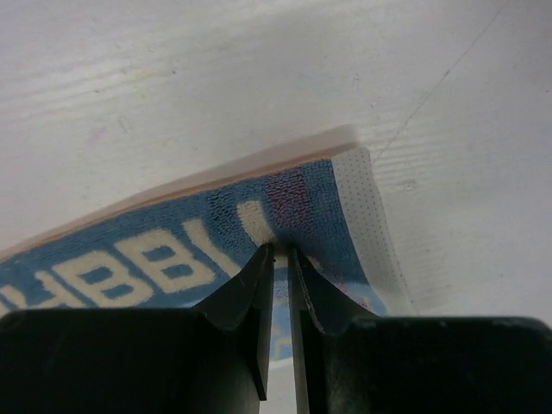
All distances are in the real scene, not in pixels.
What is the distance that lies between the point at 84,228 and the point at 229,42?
0.378 ft

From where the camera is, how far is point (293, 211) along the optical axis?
6.35 inches

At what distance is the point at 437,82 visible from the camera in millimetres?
138

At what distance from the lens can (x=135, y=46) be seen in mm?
136

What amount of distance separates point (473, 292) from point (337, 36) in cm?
15.0

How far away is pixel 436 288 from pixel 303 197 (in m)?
0.09

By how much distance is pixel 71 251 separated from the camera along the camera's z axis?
0.18 m

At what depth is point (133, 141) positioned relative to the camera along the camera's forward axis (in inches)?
6.04

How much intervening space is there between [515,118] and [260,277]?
0.13 meters

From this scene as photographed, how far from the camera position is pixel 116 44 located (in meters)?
0.14

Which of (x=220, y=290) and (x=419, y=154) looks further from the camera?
(x=419, y=154)

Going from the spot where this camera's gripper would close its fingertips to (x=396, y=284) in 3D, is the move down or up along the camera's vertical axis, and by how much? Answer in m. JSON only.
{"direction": "down", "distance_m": 0.021}

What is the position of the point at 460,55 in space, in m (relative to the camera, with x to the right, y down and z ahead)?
(0.071, -0.062, 0.134)

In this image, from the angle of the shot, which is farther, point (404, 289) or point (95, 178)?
point (404, 289)

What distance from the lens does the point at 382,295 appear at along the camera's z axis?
188 millimetres

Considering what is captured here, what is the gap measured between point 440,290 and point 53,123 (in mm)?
210

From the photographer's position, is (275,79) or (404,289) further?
(404,289)

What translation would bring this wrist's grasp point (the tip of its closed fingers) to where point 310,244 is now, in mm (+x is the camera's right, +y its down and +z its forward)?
(15, -2, 21)

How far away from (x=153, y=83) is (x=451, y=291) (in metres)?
0.18

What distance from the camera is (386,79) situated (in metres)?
0.14

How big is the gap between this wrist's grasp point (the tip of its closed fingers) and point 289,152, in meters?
0.04

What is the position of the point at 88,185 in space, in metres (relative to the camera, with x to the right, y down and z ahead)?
(-0.095, -0.013, 0.164)

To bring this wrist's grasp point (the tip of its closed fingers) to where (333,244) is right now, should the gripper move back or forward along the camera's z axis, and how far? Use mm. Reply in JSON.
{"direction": "forward", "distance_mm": 22}

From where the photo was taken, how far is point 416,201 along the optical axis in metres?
0.16

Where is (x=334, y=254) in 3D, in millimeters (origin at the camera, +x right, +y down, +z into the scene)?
(26, 22, 175)

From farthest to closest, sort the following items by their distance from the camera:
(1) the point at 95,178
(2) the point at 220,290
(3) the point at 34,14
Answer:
(1) the point at 95,178
(3) the point at 34,14
(2) the point at 220,290

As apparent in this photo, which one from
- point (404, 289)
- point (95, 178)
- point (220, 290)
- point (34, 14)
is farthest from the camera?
point (404, 289)
